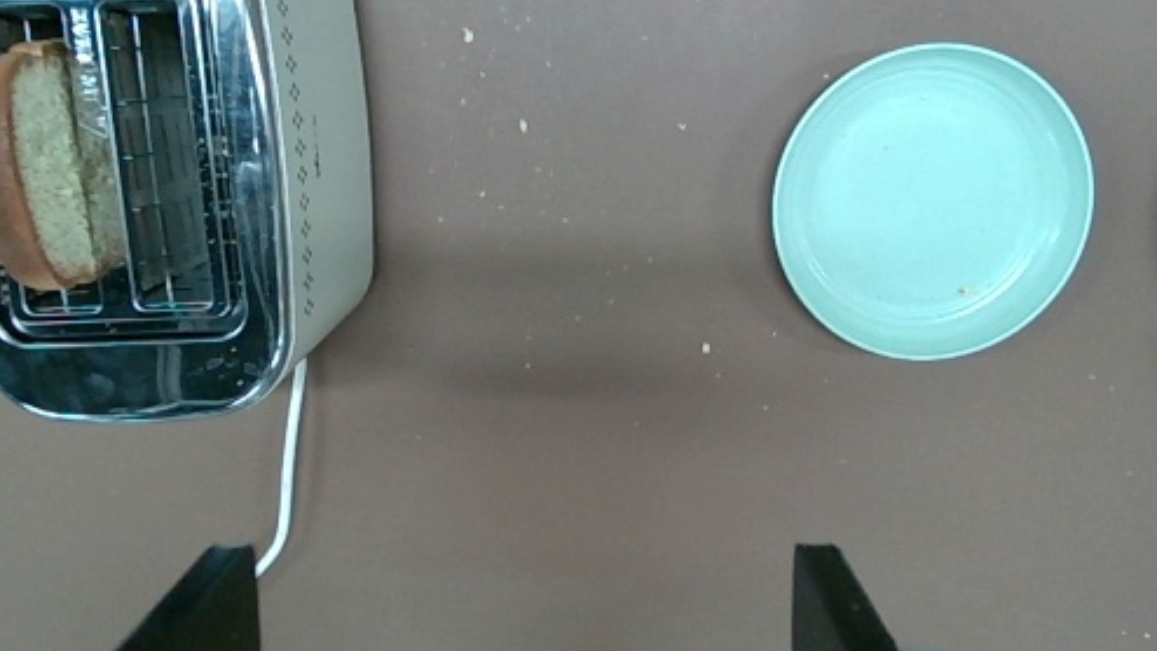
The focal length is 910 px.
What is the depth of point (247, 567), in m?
0.148
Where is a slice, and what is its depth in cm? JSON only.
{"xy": [40, 169], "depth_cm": 37.1}
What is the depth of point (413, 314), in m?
0.601
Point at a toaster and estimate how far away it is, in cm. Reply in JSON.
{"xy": [200, 12], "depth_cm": 39.0}
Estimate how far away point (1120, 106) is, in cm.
57.2
